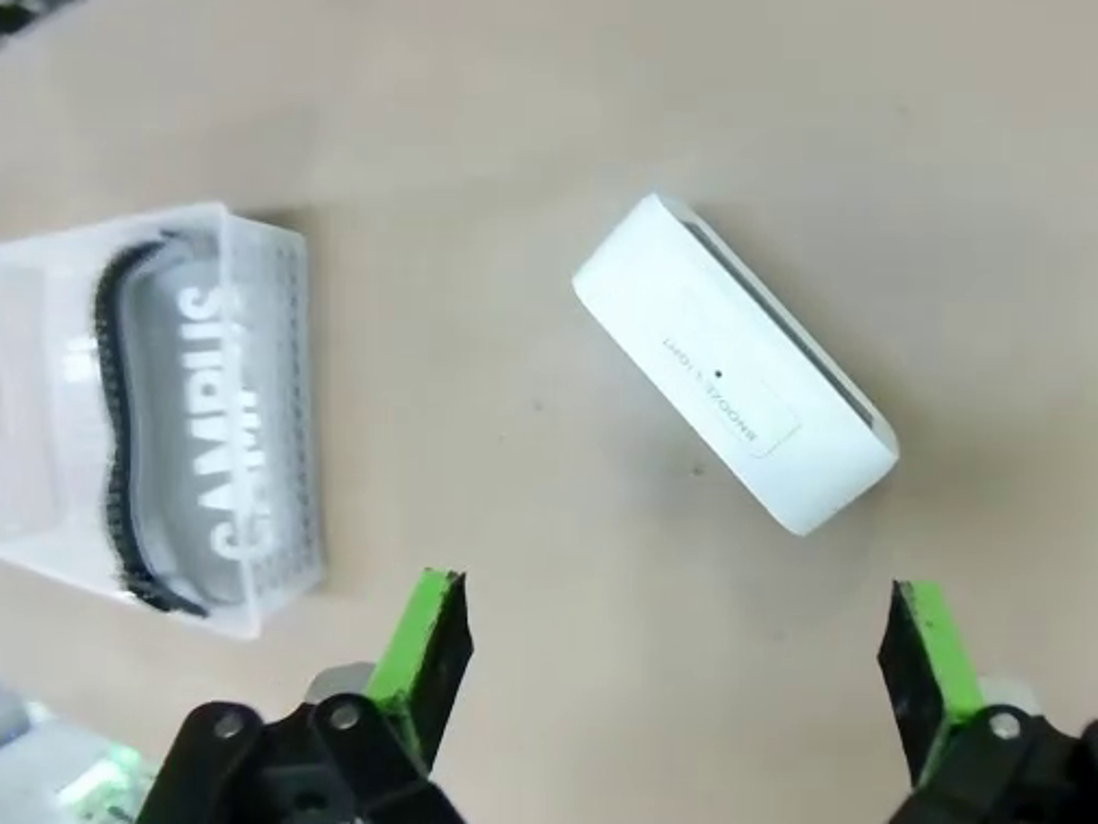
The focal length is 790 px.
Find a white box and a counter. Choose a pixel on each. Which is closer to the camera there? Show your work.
White box: at (735, 366), depth ≈ 27.6 cm
Counter: at (803, 33), depth ≈ 32.8 cm
Comparison: 27.6 < 32.8
Answer: white box
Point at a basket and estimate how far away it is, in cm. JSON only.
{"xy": [131, 231], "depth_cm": 35.2}
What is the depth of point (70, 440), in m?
0.475
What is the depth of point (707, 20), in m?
0.339
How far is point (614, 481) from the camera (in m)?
0.363
